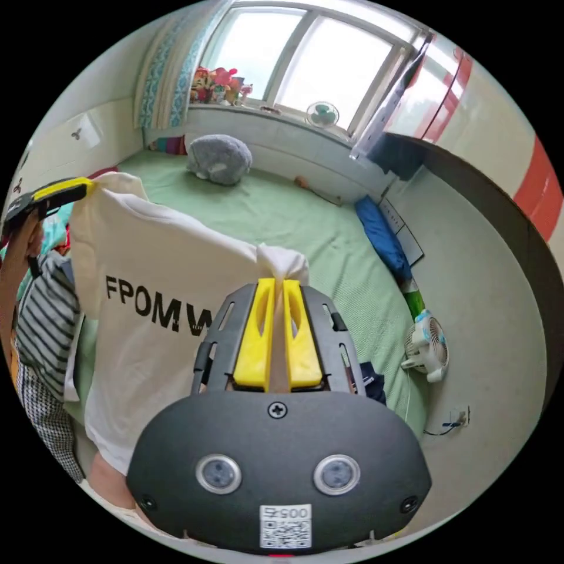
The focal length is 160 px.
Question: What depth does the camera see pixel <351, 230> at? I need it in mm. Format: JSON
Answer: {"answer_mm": 931}

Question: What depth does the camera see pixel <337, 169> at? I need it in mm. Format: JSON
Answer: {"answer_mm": 1049}

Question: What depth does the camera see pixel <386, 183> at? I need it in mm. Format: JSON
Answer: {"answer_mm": 1078}

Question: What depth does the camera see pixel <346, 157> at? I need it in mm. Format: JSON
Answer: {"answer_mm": 970}

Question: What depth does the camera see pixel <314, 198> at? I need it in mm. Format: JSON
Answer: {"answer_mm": 1049}

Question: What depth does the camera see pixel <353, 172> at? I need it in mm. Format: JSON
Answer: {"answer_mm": 1050}

